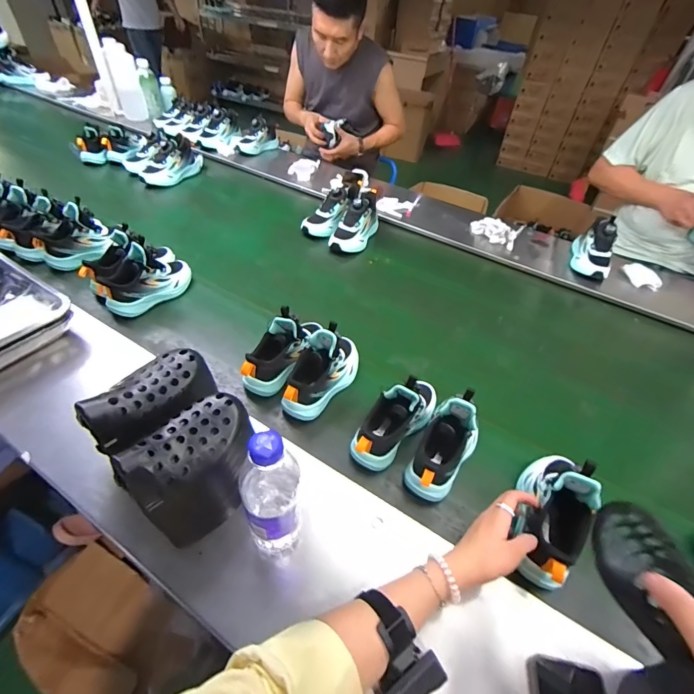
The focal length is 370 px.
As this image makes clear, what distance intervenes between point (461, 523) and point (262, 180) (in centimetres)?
121.7

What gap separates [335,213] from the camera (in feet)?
3.44

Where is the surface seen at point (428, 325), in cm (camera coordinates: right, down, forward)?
(19.1, -5.0, 87.1)

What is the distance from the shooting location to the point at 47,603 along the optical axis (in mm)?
799

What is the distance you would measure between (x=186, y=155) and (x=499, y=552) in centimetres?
142.0

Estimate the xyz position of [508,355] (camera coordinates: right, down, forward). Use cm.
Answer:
(34.4, 1.9, 79.3)

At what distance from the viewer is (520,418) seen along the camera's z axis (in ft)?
2.20

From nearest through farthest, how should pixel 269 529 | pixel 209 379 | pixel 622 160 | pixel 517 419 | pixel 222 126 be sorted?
pixel 269 529, pixel 209 379, pixel 517 419, pixel 622 160, pixel 222 126

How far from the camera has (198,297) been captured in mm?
870

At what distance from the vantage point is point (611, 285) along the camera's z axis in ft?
3.50

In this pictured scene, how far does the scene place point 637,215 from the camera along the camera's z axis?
1247 mm

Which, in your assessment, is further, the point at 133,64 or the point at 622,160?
the point at 133,64

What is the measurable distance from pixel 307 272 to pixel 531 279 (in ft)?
1.99

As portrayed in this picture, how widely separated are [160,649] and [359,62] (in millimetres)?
1880

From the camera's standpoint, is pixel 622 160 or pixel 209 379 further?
pixel 622 160

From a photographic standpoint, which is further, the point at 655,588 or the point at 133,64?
the point at 133,64

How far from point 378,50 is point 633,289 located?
120.8 centimetres

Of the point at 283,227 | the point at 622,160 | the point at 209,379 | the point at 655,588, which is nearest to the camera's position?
the point at 655,588

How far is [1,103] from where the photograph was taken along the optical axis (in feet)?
6.29

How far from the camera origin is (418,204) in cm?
120.9

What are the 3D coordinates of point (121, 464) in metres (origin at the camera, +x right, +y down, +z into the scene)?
(-0.234, 0.122, 0.384)

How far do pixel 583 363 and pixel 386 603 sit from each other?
68.9 cm

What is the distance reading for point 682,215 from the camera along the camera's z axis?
3.707 feet
